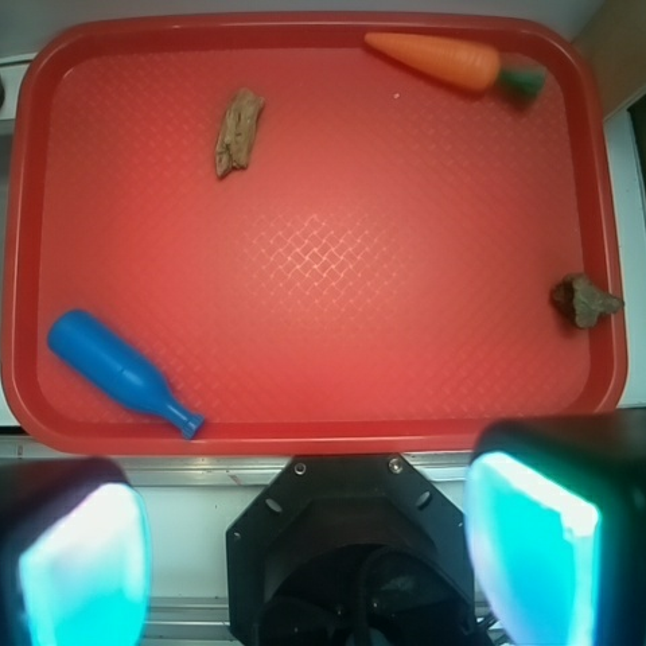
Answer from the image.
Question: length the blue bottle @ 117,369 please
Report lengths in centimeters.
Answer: 11.3

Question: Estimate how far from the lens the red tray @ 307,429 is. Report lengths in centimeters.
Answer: 28.3

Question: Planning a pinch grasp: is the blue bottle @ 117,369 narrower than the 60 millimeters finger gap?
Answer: Yes

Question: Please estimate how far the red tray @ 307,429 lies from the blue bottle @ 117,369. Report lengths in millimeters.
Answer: 124

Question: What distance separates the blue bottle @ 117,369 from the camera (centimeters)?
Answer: 27.2

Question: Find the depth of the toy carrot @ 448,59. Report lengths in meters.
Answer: 0.301

